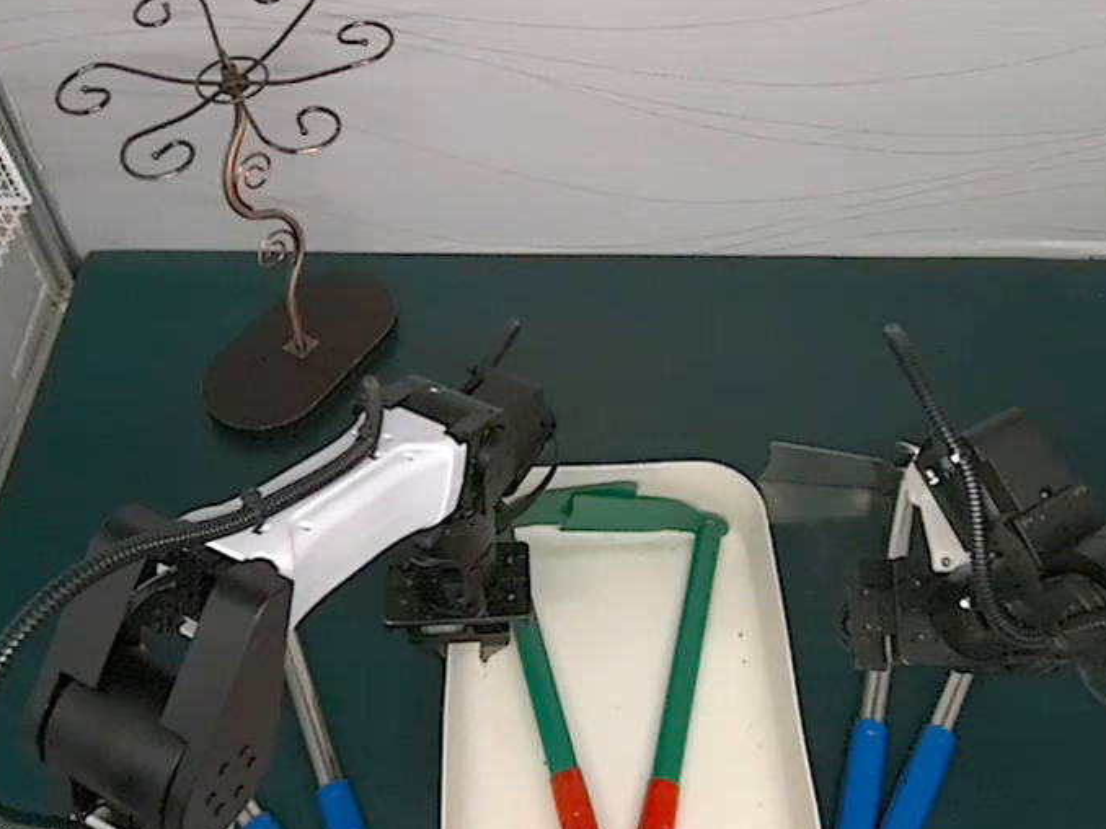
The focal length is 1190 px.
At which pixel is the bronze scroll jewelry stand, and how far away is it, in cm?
(234, 97), 92.8 cm
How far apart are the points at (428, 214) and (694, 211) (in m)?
0.28
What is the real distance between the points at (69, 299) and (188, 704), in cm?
82.9
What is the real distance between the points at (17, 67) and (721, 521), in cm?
75.2
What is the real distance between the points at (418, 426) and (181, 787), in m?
0.24
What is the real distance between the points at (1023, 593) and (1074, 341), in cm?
67.0
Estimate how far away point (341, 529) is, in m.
0.59
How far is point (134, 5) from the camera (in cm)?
97.7
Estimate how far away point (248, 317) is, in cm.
116.6
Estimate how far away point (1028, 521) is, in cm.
60.8
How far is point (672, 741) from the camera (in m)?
0.90
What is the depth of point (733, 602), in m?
0.98
